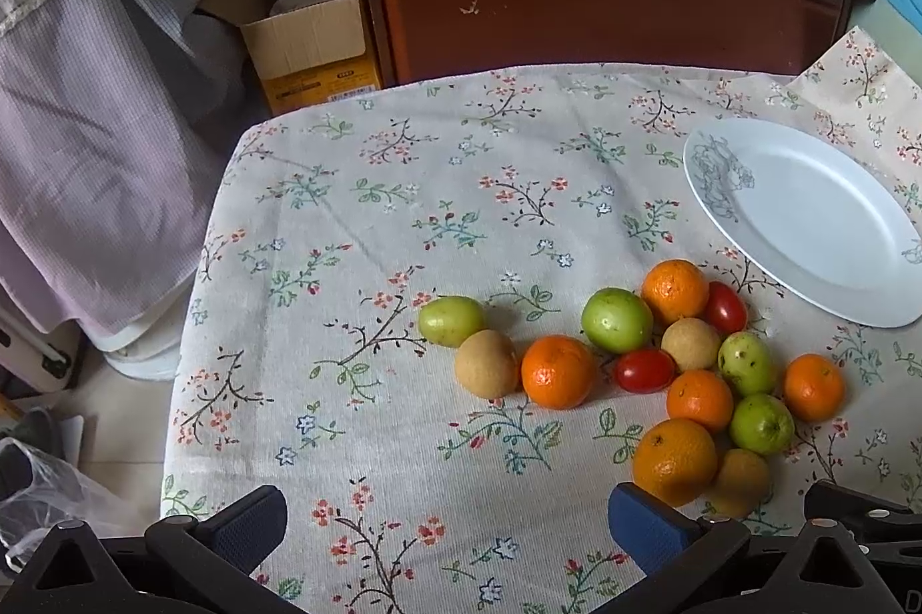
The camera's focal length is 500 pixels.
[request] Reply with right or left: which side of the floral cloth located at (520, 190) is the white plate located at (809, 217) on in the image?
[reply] right
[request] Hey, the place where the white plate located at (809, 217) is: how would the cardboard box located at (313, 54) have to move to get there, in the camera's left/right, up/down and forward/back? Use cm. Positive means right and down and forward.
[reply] (38.5, 22.2, -16.4)
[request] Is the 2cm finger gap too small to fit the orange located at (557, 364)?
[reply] Yep
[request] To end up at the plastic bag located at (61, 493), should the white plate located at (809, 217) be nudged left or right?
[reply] left
